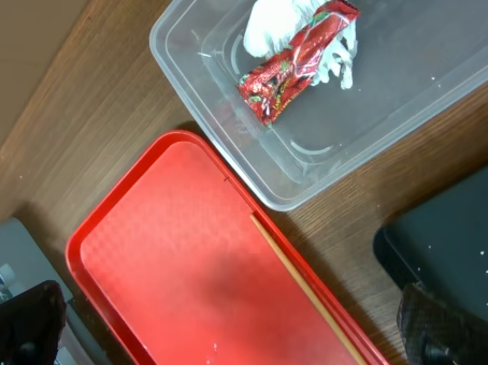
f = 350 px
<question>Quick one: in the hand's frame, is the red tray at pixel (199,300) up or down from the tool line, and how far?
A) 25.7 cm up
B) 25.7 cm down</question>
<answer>B)</answer>
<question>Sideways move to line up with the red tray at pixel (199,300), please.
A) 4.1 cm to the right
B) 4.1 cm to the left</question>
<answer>B)</answer>
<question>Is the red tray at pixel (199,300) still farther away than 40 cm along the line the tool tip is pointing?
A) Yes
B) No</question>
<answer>B)</answer>
